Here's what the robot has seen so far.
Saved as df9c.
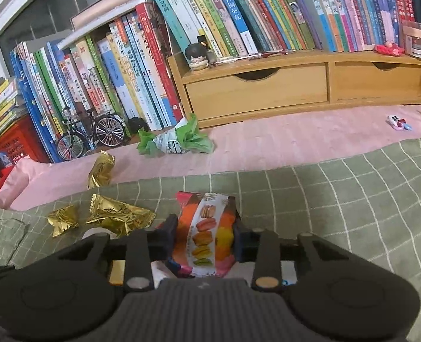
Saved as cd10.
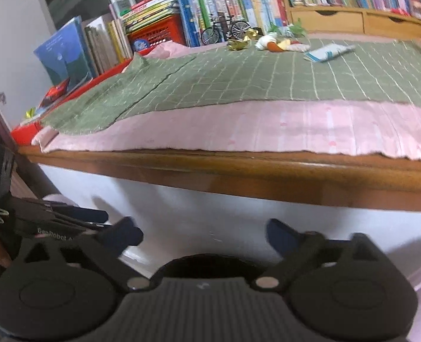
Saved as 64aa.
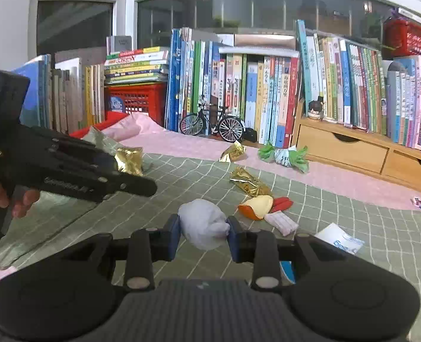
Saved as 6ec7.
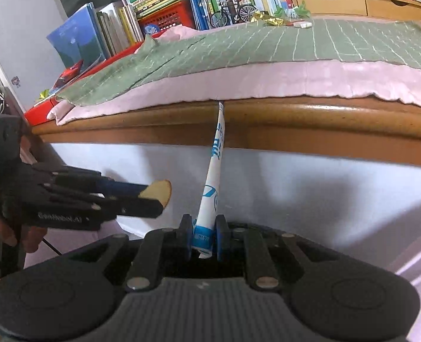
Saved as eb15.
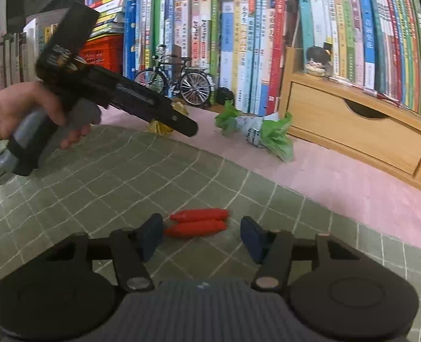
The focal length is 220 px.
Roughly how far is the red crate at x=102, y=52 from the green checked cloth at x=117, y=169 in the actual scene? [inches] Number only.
15
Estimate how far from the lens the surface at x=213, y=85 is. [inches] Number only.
15
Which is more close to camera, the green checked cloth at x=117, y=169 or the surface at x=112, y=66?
green checked cloth at x=117, y=169
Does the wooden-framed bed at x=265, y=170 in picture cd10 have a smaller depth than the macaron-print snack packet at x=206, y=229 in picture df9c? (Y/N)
N
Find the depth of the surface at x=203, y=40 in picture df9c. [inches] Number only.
13
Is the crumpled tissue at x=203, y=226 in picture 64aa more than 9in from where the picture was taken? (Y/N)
N
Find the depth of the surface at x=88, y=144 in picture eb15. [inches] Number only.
10
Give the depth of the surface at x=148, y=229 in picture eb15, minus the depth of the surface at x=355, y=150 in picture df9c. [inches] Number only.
-5
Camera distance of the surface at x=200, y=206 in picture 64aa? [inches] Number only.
5
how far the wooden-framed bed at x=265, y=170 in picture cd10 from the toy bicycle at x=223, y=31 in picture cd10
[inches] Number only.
26
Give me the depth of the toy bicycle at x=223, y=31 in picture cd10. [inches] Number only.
25
